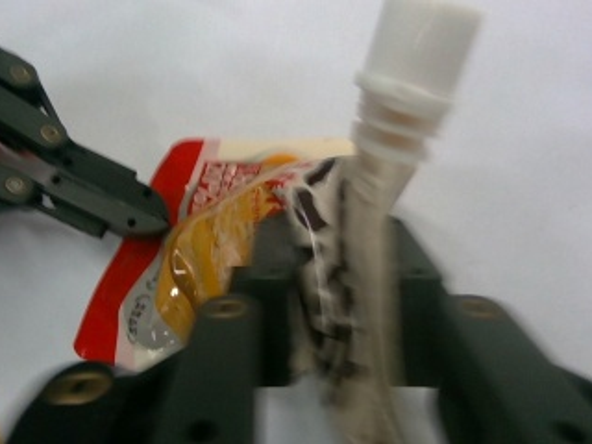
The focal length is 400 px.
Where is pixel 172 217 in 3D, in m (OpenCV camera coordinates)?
(-0.047, -0.002, 0.153)

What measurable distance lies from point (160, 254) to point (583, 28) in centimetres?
17.3

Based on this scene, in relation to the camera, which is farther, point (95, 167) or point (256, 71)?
point (256, 71)

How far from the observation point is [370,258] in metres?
0.084

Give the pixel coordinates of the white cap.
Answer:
(413,63)

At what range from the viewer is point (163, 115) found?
186mm

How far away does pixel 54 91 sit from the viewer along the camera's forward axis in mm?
214

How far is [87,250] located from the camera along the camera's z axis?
0.167m

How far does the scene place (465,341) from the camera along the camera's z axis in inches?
2.46

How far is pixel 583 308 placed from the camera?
4.26 inches

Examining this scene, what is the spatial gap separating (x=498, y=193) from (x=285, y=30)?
12.2cm

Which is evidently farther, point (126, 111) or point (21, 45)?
point (21, 45)

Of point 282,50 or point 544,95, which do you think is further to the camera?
point 282,50

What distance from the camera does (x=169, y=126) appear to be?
7.18 inches

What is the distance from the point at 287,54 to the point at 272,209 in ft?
0.335

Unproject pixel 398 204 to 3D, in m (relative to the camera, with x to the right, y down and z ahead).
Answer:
(0.034, -0.006, 0.134)

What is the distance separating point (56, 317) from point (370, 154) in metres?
0.138

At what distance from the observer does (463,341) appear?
63 mm
